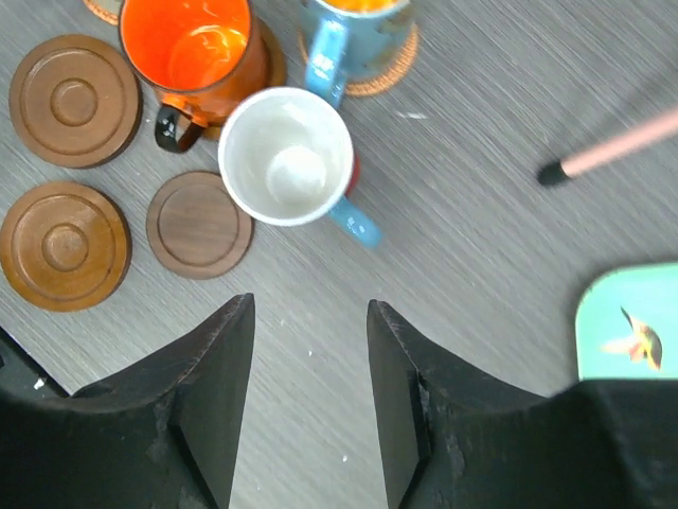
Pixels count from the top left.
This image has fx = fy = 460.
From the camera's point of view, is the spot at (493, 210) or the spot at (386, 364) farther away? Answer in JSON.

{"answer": "spot at (493, 210)"}

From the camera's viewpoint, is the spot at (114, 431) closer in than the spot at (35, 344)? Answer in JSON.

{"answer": true}

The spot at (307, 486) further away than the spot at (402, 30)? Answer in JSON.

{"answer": true}

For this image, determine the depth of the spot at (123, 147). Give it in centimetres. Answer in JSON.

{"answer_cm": 37.1}

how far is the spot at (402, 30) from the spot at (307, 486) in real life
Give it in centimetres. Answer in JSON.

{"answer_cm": 36.0}

